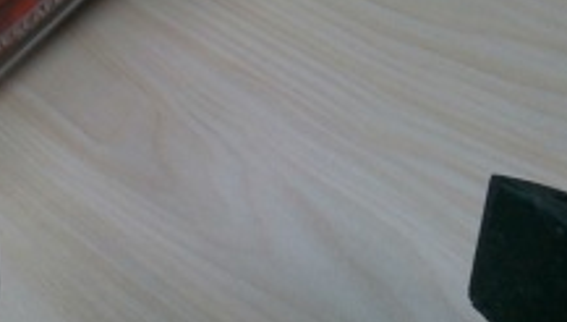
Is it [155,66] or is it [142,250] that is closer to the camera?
[142,250]

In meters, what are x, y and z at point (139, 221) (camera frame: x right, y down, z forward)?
(-0.048, 0.020, 0.183)

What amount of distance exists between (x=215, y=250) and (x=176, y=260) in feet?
0.042

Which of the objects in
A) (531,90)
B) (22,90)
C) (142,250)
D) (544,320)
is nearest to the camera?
(544,320)

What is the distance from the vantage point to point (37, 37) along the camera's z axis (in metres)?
0.208

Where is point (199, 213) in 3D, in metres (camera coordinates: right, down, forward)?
(-0.028, 0.017, 0.187)

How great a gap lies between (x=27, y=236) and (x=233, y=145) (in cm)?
7.8

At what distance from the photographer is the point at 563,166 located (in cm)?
21.0

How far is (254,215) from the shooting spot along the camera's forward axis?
0.188 metres

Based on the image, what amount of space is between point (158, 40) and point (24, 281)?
0.362 ft

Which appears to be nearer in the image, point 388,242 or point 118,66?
point 388,242

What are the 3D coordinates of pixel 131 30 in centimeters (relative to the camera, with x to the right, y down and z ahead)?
(-6.4, -5.5, 23.1)

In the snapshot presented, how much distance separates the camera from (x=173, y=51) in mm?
226

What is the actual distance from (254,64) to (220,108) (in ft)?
0.086

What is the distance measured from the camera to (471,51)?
0.237 metres

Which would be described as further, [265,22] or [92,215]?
[265,22]

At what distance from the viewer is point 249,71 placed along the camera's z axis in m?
0.223

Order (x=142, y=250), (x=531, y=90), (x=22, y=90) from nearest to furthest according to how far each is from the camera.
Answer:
(x=142, y=250) → (x=22, y=90) → (x=531, y=90)

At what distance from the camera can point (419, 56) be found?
0.234m

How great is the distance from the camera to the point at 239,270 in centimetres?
17.7

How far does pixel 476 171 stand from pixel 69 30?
166mm

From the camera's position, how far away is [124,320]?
0.540 feet

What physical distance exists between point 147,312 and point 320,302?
0.169 ft
